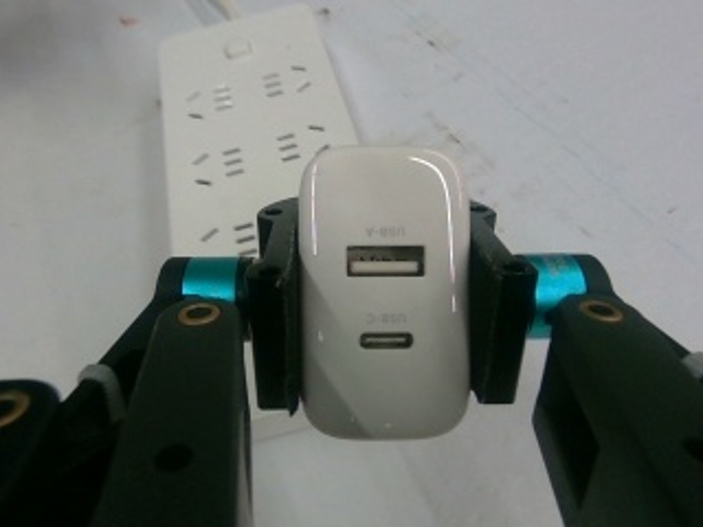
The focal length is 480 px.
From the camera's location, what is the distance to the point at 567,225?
214mm

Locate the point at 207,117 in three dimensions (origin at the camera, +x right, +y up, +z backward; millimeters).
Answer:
(-68, 69, -224)

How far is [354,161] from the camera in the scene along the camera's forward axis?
9.5cm

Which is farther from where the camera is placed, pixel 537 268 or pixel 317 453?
pixel 317 453

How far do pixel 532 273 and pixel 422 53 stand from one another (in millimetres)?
228

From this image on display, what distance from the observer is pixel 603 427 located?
0.202ft

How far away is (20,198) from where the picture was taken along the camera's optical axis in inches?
9.87

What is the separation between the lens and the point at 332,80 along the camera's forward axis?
0.228m

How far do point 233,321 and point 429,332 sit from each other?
0.131ft

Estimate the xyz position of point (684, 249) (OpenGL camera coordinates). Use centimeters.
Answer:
(13.9, 0.6, -20.4)

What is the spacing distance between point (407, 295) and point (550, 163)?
168mm

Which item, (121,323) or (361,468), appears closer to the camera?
(361,468)

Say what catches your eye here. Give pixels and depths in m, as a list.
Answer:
- white charger (383,297): 0.095 m

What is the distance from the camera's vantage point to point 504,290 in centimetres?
8.4

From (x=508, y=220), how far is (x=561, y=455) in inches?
6.13

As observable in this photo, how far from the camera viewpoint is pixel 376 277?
3.73 inches

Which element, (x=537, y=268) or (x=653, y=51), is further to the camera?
(x=653, y=51)

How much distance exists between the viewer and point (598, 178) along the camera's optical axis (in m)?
0.224
